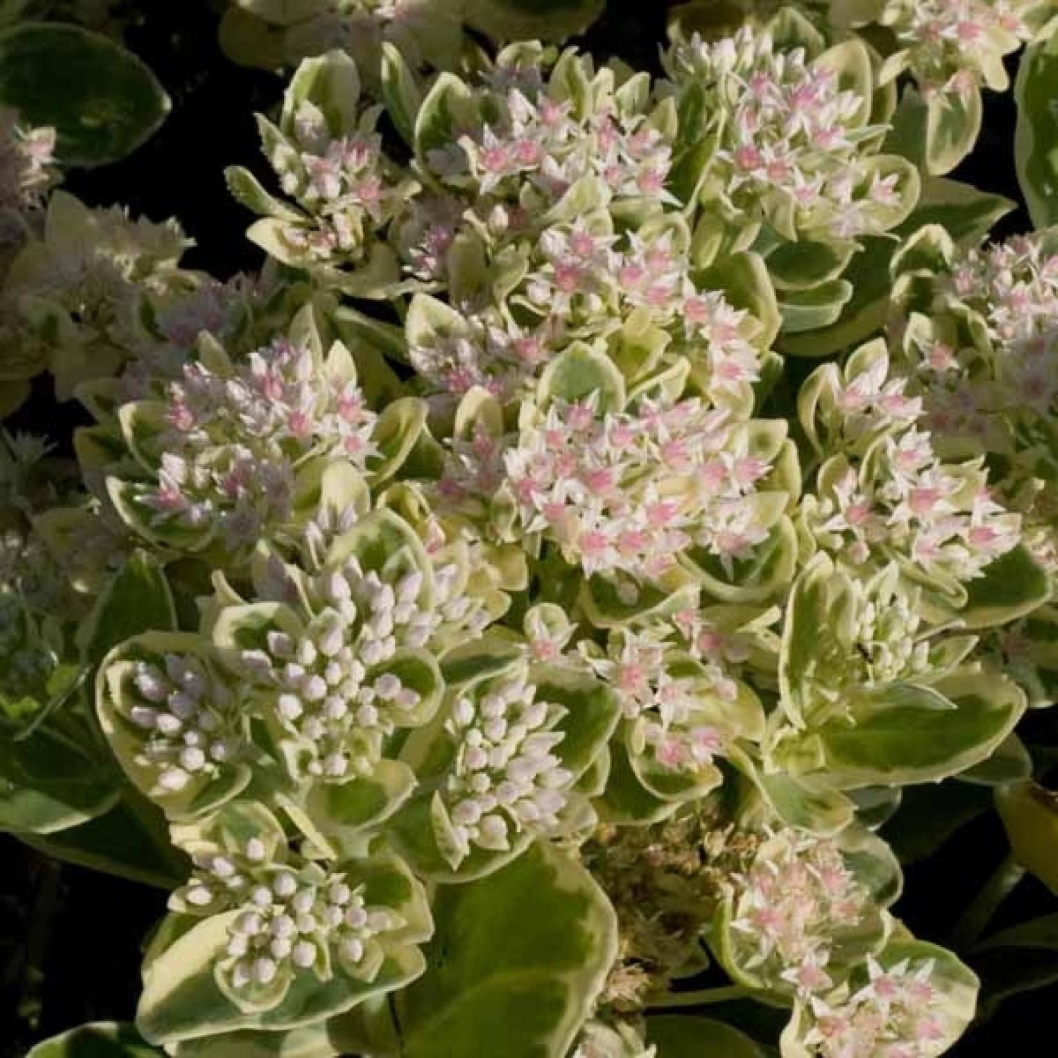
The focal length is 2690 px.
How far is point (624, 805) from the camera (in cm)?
43.2
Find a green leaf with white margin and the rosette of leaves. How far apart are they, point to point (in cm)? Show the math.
Green leaf with white margin: pixel (306, 993), depth ≈ 39.7 cm
Rosette of leaves: pixel (249, 448), depth ≈ 41.2 cm
Difference across the image ≈ 8.2 cm
Depth difference = 41.2 − 39.7 = 1.5 cm
Distance = √(difference across the image² + depth difference²) = √(8.2² + 1.5²) = 8.3 cm
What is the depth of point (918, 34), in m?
0.500
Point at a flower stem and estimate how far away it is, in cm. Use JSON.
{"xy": [700, 998], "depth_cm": 44.3}
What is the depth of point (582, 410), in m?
0.406
